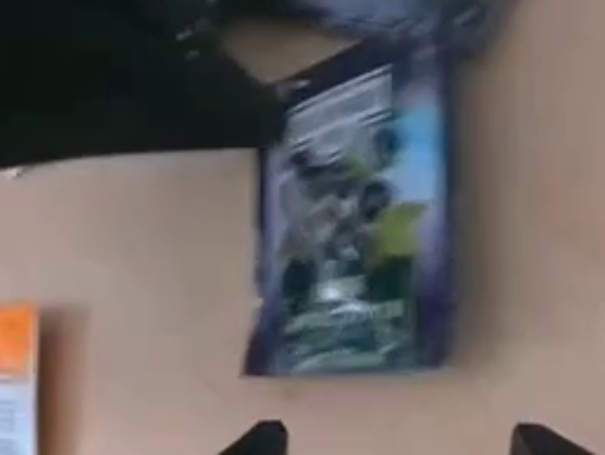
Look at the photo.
physical length of the dark packet at (352, 200) ... 2.9 inches
